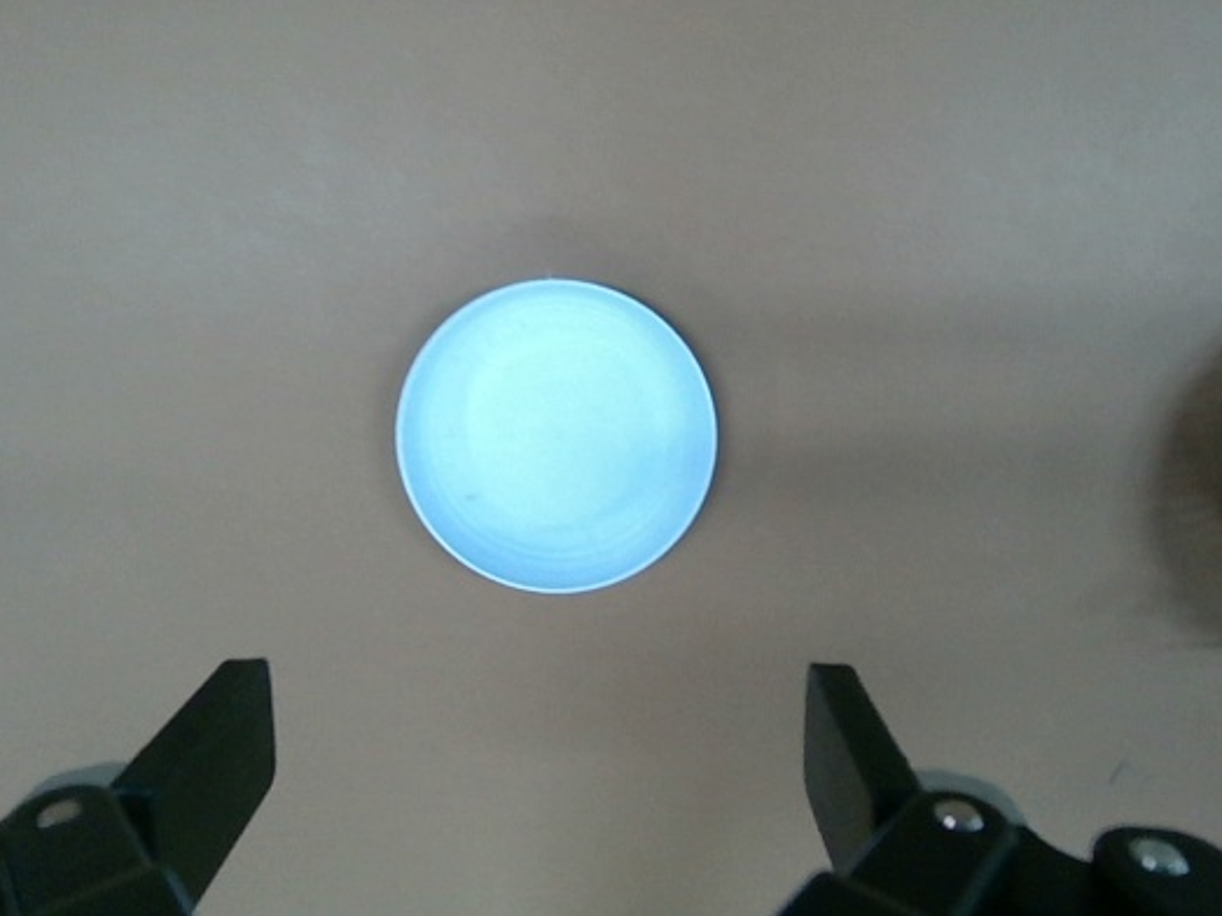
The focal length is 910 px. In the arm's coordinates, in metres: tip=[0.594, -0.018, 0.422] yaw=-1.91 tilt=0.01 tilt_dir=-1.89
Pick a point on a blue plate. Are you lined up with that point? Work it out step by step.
Blue plate: pixel (557, 435)
Where the gripper would land: (574, 413)
Offset right in the image ≈ -0.011 m
Offset up in the image ≈ -0.014 m
Image right, in the arm's axes = (cos(yaw), sin(yaw)) = (cos(-1.91), sin(-1.91)) = (-0.333, -0.943)
Image up, in the arm's axes = (-sin(yaw), cos(yaw)) = (0.943, -0.333)
Move = offset right × image right + offset up × image up = -0.011 × (-0.333, -0.943) + (-0.014) × (0.943, -0.333) = (-0.010, 0.015) m
Target = tip + move = (0.594, -0.018) + (-0.010, 0.015) = (0.584, -0.003) m
Length of the move = √((-0.010)² + 0.015²) = 0.018 m
Lined up (within 0.02 m)? 0.018 < 0.02, so yes
